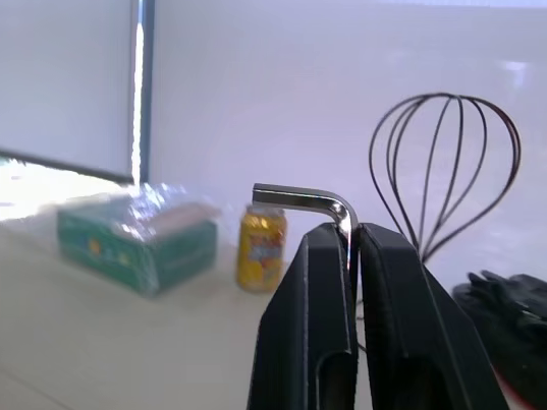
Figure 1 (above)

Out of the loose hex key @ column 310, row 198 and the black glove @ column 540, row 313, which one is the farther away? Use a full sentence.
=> Of the two, the loose hex key @ column 310, row 198 and the black glove @ column 540, row 313, the farther is the black glove.
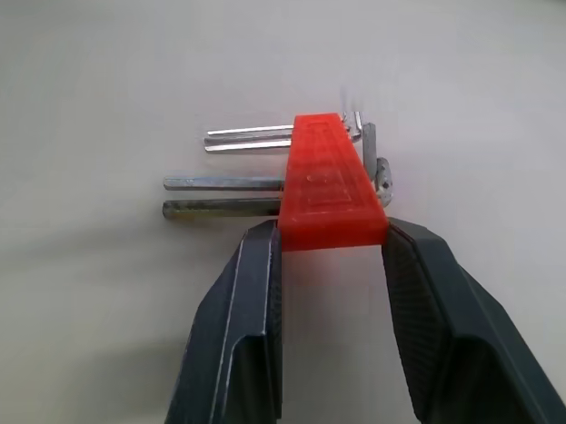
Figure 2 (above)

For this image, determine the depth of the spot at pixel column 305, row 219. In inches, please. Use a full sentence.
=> Along the camera's viewing axis, the spot at pixel column 305, row 219 is 4 inches out.
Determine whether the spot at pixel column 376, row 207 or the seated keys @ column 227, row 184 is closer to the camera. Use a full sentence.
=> Weighing the spot at pixel column 376, row 207 against the seated keys @ column 227, row 184 for camera distance, the nearer is the spot at pixel column 376, row 207.
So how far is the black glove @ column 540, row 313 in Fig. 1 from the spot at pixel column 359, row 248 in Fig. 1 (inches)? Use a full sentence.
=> The distance from the black glove @ column 540, row 313 in Fig. 1 to the spot at pixel column 359, row 248 in Fig. 1 is 17 inches.
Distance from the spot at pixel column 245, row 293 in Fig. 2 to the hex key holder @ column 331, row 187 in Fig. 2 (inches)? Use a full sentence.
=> The real-world distance between the hex key holder @ column 331, row 187 in Fig. 2 and the spot at pixel column 245, row 293 in Fig. 2 is approximately 2 inches.
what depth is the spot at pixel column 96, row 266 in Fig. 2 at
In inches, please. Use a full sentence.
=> The estimated depth of the spot at pixel column 96, row 266 in Fig. 2 from the camera is 4 inches.
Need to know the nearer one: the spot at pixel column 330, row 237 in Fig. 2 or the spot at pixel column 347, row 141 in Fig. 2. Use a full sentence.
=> Between the spot at pixel column 330, row 237 in Fig. 2 and the spot at pixel column 347, row 141 in Fig. 2, the lens is nearest to the spot at pixel column 330, row 237 in Fig. 2.
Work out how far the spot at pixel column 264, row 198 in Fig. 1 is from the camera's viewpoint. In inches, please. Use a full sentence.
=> The z-distance from the camera to the spot at pixel column 264, row 198 in Fig. 1 is 4 inches.
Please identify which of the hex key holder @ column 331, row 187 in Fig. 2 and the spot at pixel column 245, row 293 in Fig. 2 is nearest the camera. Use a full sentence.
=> Of the hex key holder @ column 331, row 187 in Fig. 2 and the spot at pixel column 245, row 293 in Fig. 2, the one in front from the camera's view is the spot at pixel column 245, row 293 in Fig. 2.
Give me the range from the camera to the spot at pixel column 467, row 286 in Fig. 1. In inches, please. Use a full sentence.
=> The depth of the spot at pixel column 467, row 286 in Fig. 1 is 21 inches.
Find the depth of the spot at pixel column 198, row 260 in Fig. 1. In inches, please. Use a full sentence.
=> From where the picture was taken, the spot at pixel column 198, row 260 in Fig. 1 is about 23 inches away.
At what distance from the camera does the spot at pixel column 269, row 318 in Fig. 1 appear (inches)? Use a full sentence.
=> The spot at pixel column 269, row 318 in Fig. 1 has a depth from the camera of 3 inches.
